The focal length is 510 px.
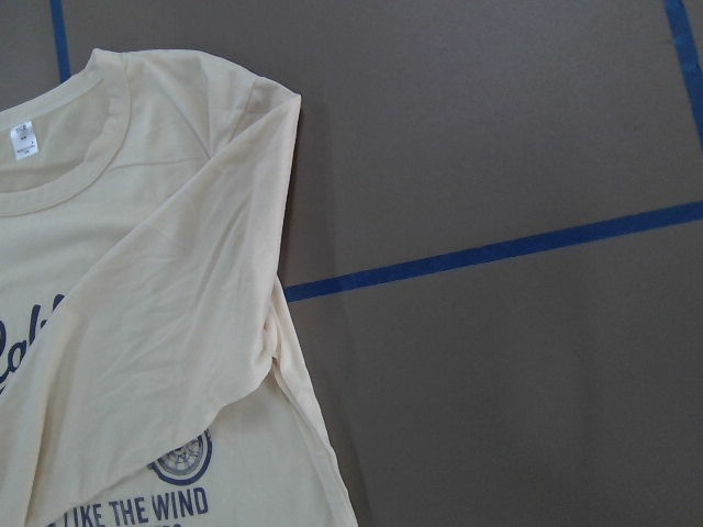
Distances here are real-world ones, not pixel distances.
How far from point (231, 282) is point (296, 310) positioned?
0.144 feet

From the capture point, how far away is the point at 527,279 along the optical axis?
0.959 feet

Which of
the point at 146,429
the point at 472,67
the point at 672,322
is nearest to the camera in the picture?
the point at 672,322

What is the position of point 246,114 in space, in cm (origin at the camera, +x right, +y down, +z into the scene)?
(-7.0, -9.6, 33.2)

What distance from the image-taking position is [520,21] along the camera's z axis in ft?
0.99

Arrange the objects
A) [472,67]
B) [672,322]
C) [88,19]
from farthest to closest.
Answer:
1. [88,19]
2. [472,67]
3. [672,322]

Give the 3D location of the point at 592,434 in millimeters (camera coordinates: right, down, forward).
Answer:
(132, 95, 280)

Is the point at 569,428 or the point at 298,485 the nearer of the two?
the point at 569,428

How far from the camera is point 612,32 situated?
28.9 centimetres

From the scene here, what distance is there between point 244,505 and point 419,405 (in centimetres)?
12.8

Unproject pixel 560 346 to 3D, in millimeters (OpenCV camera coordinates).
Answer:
(117, 48, 286)

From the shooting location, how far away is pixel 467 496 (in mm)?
293

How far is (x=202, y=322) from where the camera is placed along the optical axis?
12.89 inches

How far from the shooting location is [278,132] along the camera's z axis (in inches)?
12.50

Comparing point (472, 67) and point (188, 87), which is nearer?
point (472, 67)

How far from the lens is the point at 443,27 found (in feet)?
1.02

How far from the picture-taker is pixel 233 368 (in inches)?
11.92

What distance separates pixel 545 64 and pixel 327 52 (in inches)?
5.29

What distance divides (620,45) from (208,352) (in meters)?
0.30

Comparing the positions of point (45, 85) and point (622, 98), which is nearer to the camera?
point (622, 98)

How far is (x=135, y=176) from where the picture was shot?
1.165 ft

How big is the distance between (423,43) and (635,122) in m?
0.13

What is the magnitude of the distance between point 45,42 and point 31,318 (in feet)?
0.68
